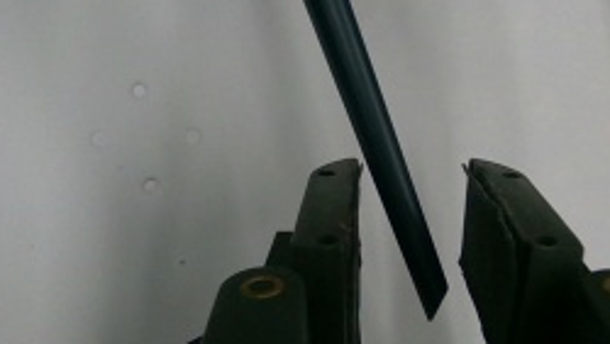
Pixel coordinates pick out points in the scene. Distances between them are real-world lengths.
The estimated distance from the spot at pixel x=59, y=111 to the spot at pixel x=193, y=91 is 1.1 inches.
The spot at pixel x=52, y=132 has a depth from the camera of 4.6 inches.
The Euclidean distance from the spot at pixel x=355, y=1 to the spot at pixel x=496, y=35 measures 2.2 inches.
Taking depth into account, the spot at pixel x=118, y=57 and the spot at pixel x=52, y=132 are 0.9 inches apart.
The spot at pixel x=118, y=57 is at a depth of 4.9 inches.
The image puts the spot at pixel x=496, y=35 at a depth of 7.0 inches.
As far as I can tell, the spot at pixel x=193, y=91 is 5.1 inches from the camera.
